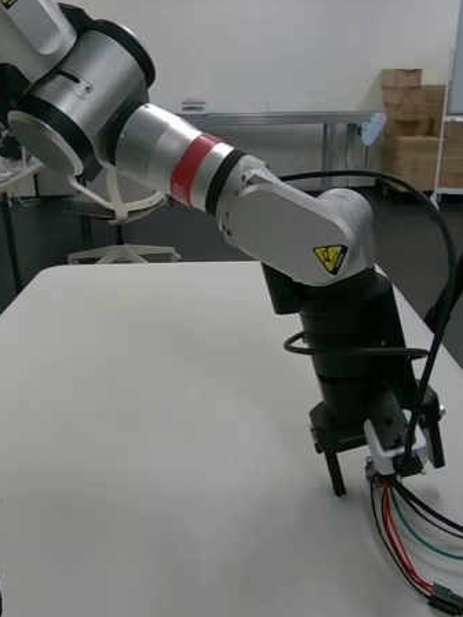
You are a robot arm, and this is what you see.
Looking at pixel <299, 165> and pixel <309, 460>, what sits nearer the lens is pixel <309, 460>.
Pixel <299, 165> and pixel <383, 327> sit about seventeen feet from each other.
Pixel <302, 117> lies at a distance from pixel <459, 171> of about five feet.
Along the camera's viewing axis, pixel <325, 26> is seventeen feet out.
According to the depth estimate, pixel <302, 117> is seventeen feet from the camera.
